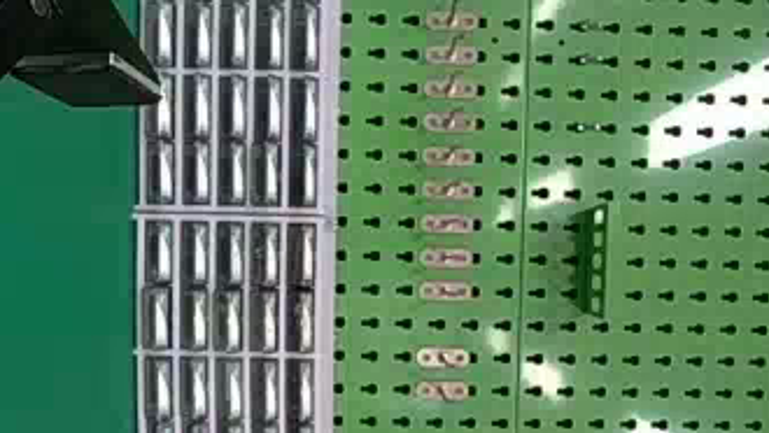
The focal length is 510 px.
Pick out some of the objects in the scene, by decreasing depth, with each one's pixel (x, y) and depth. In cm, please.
- silver metal part: [448, 392]; 76.1 cm
- silver metal part: [432, 357]; 75.9 cm
- silver metal part: [429, 289]; 75.3 cm
- silver metal part: [439, 259]; 75.2 cm
- silver metal part: [453, 224]; 74.9 cm
- silver metal part: [432, 189]; 74.7 cm
- silver metal part: [436, 157]; 74.4 cm
- silver metal part: [446, 122]; 74.2 cm
- silver metal part: [455, 87]; 74.0 cm
- silver metal part: [450, 54]; 73.9 cm
- silver metal part: [306, 373]; 60.7 cm
- silver metal part: [304, 303]; 60.0 cm
- silver metal part: [194, 236]; 59.1 cm
- silver metal part: [229, 327]; 59.0 cm
- silver metal part: [231, 238]; 59.0 cm
- silver metal part: [157, 329]; 58.8 cm
- silver metal part: [159, 233]; 58.8 cm
- silver metal part: [311, 115]; 58.3 cm

